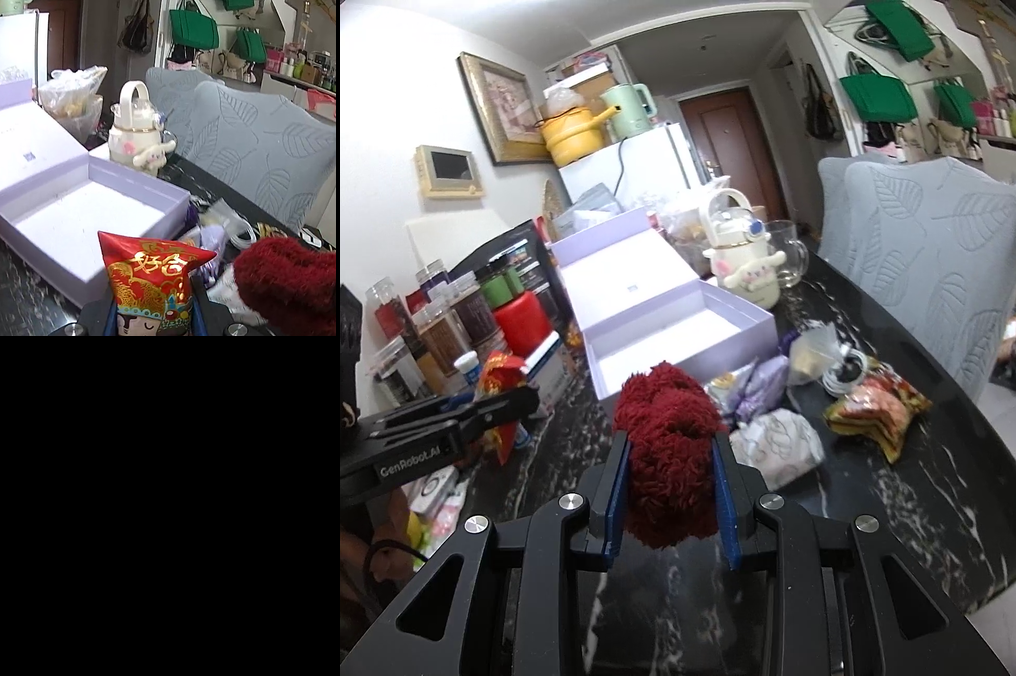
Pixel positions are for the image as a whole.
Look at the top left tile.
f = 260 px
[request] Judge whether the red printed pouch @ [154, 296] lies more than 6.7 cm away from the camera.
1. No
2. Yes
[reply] 2.
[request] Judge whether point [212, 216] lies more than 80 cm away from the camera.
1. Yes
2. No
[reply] 2.
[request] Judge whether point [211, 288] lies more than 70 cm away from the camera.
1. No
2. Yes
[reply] 1.
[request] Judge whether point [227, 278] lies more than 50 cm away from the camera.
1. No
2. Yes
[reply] 1.
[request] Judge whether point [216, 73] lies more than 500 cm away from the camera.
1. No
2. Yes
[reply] 1.
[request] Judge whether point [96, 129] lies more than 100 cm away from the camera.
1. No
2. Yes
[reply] 1.
